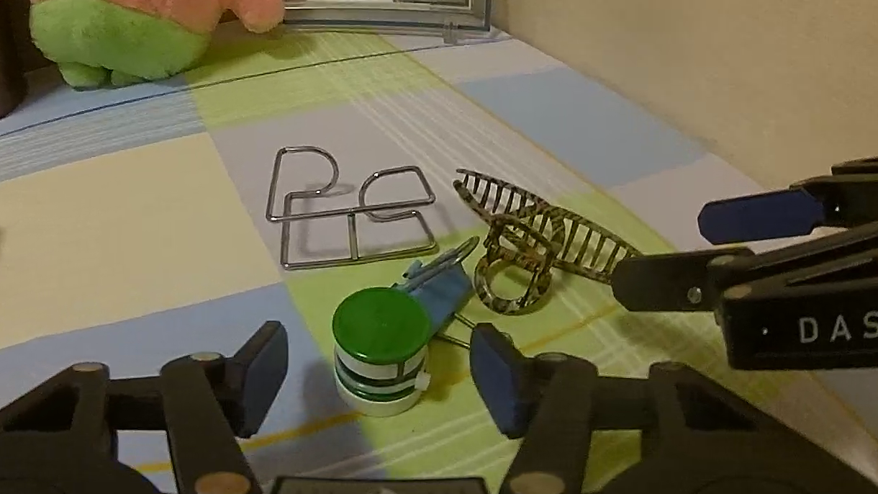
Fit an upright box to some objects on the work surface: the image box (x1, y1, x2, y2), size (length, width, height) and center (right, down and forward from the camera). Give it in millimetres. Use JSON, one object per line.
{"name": "green lid small jar", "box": [332, 287, 433, 416], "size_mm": [29, 27, 33], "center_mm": [-18, 37, 171]}

